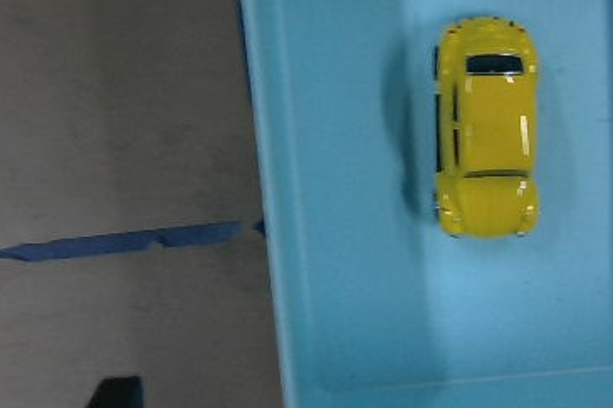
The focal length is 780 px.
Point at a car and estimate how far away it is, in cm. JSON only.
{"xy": [486, 54], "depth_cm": 35.1}
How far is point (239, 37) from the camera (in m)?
0.377
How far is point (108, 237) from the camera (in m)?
0.390
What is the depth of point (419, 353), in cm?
39.7
